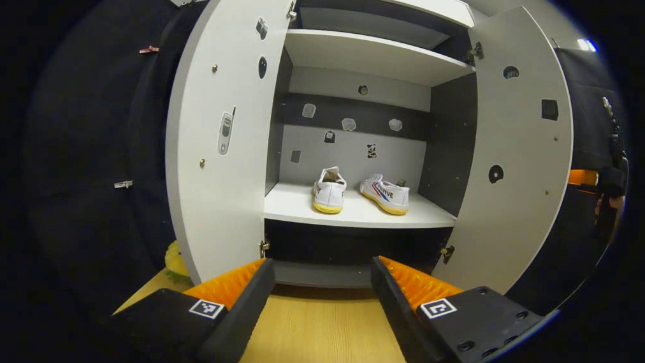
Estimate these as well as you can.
[request] please estimate depth for the surface at (348, 187)
No need to be exact.
[reply] The photo places the surface at (348, 187) at a depth of 0.68 metres.
[request] please estimate depth for the surface at (340, 142)
No need to be exact.
[reply] The photo places the surface at (340, 142) at a depth of 0.64 metres.
[request] please estimate depth for the surface at (466, 252)
No need to be exact.
[reply] The photo places the surface at (466, 252) at a depth of 0.36 metres.
[request] please estimate depth for the surface at (401, 237)
No need to be exact.
[reply] The photo places the surface at (401, 237) at a depth of 0.69 metres.
